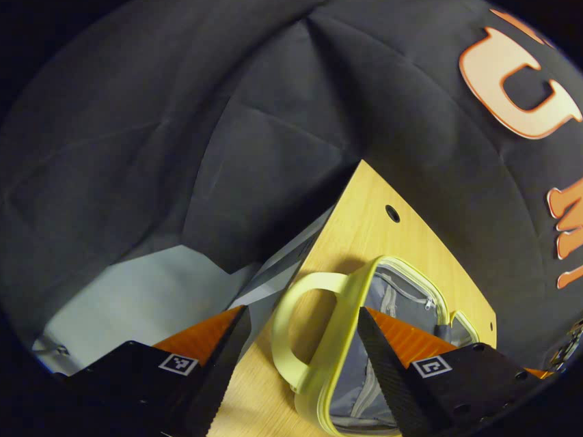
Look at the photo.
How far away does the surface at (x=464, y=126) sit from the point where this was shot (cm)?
37.1 centimetres
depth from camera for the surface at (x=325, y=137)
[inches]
22.4 inches
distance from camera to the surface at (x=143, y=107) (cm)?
31.3 centimetres
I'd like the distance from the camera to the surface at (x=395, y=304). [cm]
27.3 centimetres
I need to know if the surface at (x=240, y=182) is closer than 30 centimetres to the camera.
no
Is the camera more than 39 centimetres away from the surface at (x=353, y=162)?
yes
